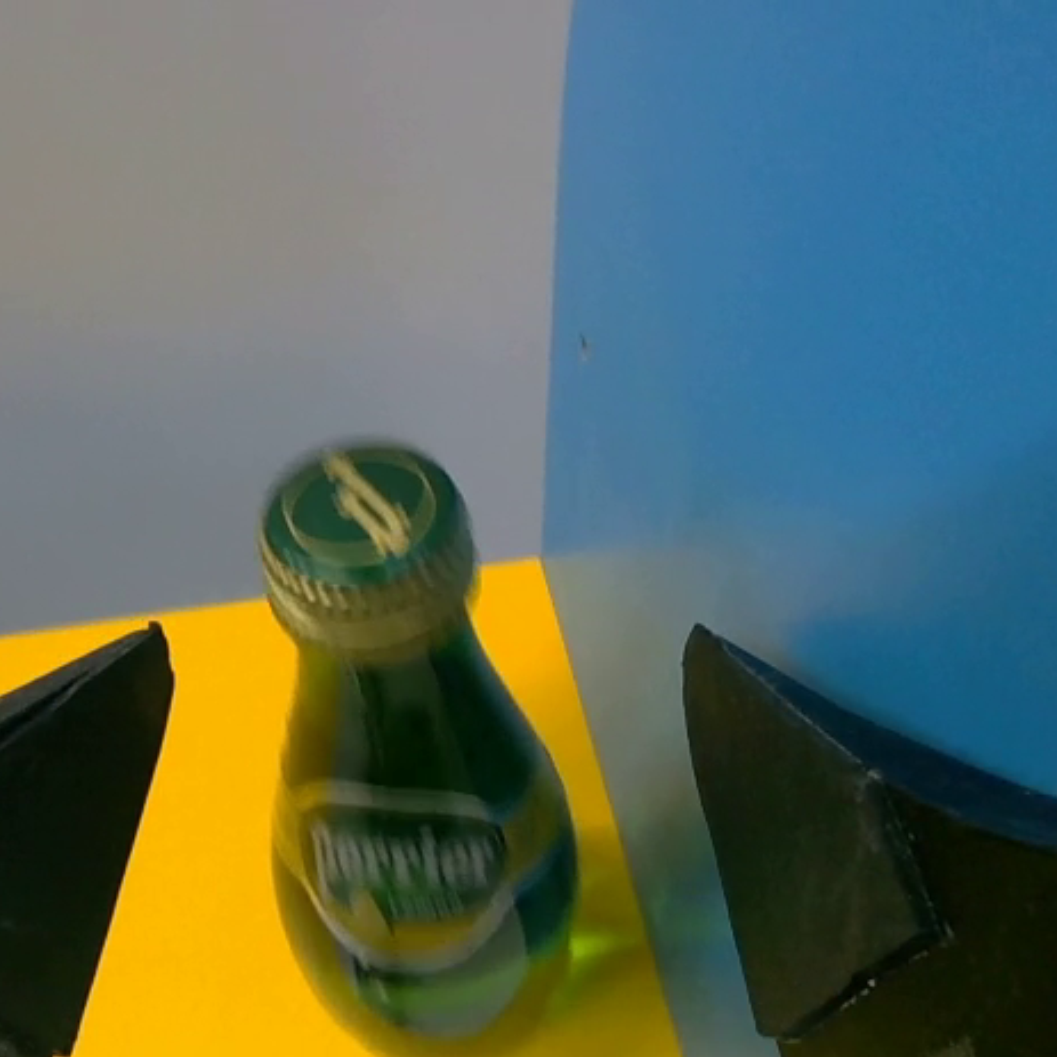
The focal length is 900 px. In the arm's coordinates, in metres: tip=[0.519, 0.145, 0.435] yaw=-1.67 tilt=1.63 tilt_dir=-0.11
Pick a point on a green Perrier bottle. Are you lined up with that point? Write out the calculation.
Green Perrier bottle: pixel (418, 834)
Spot straight below the gripper: (422, 654)
Gap right in the image ~ 0.000 m
Gap up in the image ~ -0.026 m
Image right, in the arm's axes = (cos(yaw), sin(yaw)) = (cos(-1.67), sin(-1.67)) = (-0.099, -0.995)
Image up, in the arm's axes = (-sin(yaw), cos(yaw)) = (0.995, -0.099)
Move = gap right * image right + gap up * image up = 0.000 * (-0.099, -0.995) + (-0.026) * (0.995, -0.099) = (-0.026, 0.003) m
Target = tip + move = (0.519, 0.145) + (-0.026, 0.003) = (0.493, 0.148) m
Length of the move = sqrt((-0.026)**2 + 0.003**2) = 0.026 m
Lined up (within 0.02 m)? 0.026 >= 0.02, so no
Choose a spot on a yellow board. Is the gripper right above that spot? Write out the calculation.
Yellow board: pixel (188, 916)
Spot straight below the gripper: (422, 654)
Gap right in the image ~ -0.082 m
Gap up in the image ~ 0.011 m (as if seen from straight overhead; perspective puts the point's pixel below the landing spot)
Image right, in the arm's axes = (cos(yaw), sin(yaw)) = (cos(-1.67), sin(-1.67)) = (-0.099, -0.995)
Image up, in the arm's axes = (-sin(yaw), cos(yaw)) = (0.995, -0.099)
Move = gap right * image right + gap up * image up = -0.082 * (-0.099, -0.995) + 0.011 * (0.995, -0.099) = (0.019, 0.081) m
Target = tip + move = (0.519, 0.145) + (0.019, 0.081) = (0.538, 0.226) m
Length of the move = sqrt(0.019**2 + 0.081**2) = 0.083 m
Lined up (within 0.02 m)? 0.083 >= 0.02, so no
